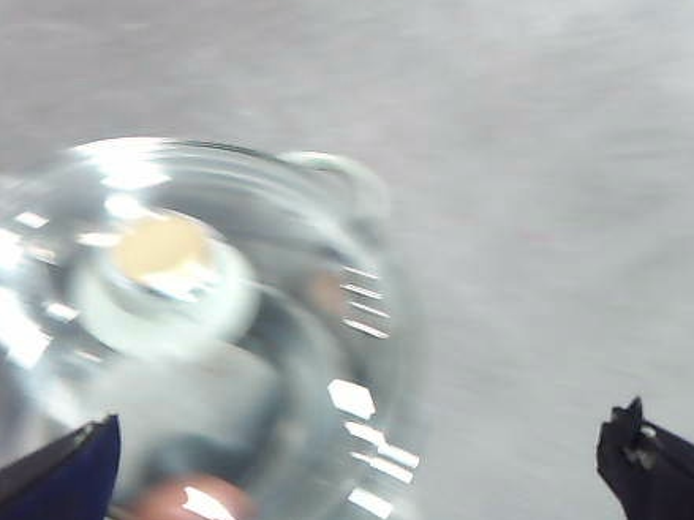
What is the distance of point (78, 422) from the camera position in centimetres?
39.1

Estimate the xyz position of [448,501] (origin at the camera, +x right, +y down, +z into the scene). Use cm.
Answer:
(1.3, 3.2, 9.3)

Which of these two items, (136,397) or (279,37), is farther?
(279,37)

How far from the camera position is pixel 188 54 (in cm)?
65.5

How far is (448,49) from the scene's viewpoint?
725 millimetres

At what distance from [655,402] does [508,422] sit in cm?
11.4

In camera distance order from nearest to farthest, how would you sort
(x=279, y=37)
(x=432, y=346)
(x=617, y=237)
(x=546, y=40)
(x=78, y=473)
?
(x=78, y=473) → (x=432, y=346) → (x=617, y=237) → (x=279, y=37) → (x=546, y=40)

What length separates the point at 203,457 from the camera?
413 millimetres

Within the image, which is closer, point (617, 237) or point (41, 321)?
point (41, 321)

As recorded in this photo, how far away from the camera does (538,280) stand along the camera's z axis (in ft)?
1.840

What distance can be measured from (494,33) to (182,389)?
509 mm

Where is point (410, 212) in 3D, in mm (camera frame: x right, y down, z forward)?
(52, -39, 588)

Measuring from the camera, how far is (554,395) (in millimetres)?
500

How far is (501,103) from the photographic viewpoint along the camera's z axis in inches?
27.02

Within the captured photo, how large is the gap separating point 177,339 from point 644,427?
0.233 meters

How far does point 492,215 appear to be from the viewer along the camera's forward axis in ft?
1.959

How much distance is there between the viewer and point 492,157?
0.640 metres

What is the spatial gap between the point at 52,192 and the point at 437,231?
304 mm

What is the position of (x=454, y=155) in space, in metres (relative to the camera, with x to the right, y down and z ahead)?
(0.095, -0.092, 0.636)

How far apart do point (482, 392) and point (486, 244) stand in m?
0.136

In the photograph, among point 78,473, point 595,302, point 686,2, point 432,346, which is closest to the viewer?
point 78,473

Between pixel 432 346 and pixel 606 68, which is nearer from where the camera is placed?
pixel 432 346

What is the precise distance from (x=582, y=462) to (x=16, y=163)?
0.463 m
